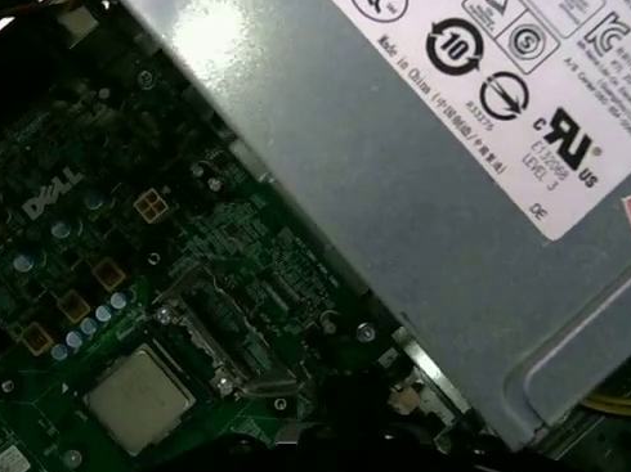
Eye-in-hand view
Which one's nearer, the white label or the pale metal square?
white label
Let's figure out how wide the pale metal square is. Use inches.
1.3
